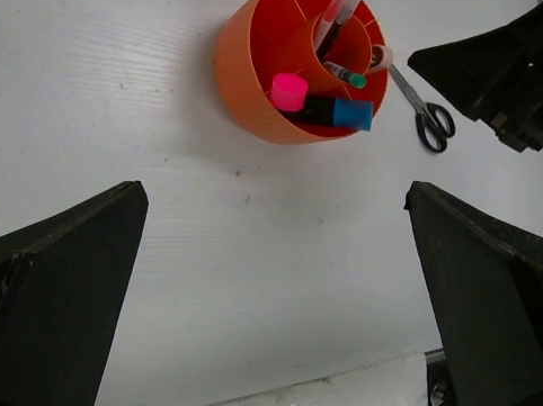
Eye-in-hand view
the organiser at [266, 39] lateral offset	left by 0.7 inches
the organiser at [266, 39] distance along gripper axis	9.9 inches
